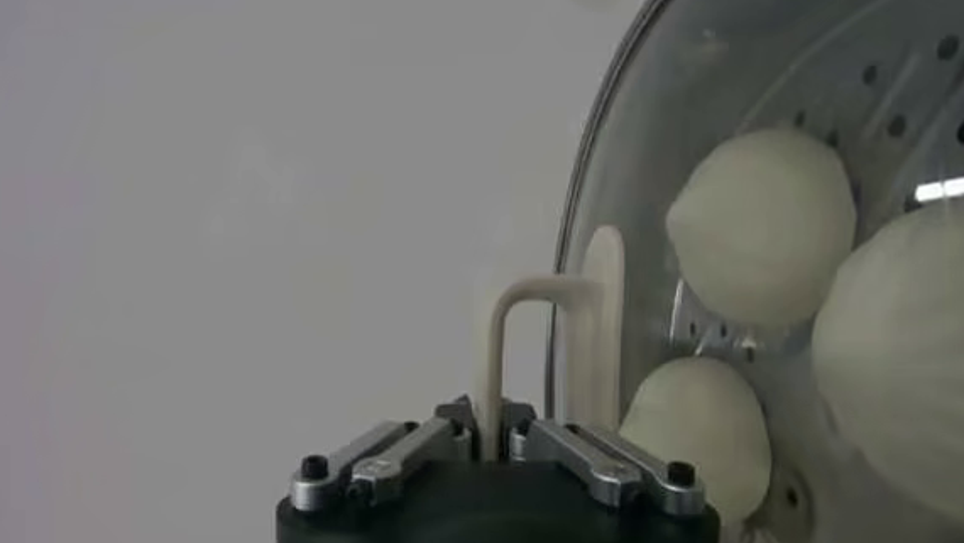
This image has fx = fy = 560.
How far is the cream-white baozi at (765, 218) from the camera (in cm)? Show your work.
Actual size ≈ 8.3 cm
Endpoints: (714, 310), (811, 139)
Apparent size = sqrt((811 - 714)^2 + (310 - 139)^2) = 197 px
Distance = focal length * actual size / apparent size = 560 * 8.3 / 197 = 23.6 cm
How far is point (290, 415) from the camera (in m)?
0.492
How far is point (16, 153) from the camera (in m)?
0.513
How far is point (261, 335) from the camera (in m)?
0.499
